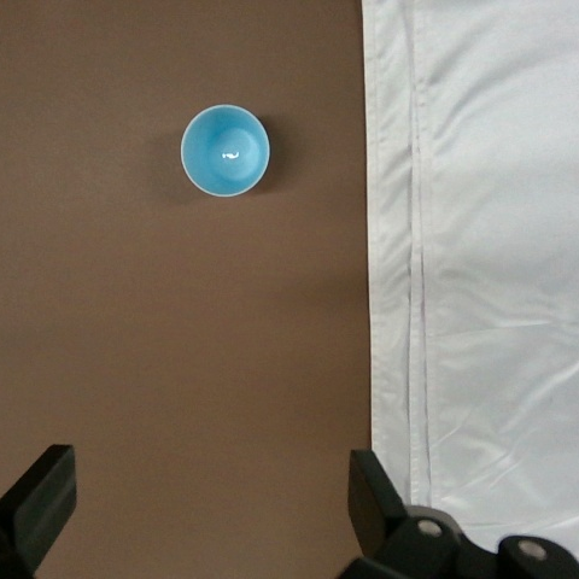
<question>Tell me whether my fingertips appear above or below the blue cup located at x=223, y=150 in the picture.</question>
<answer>below</answer>
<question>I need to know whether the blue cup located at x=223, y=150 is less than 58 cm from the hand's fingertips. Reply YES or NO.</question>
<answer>YES</answer>
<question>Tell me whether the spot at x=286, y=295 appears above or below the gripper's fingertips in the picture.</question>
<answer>above</answer>
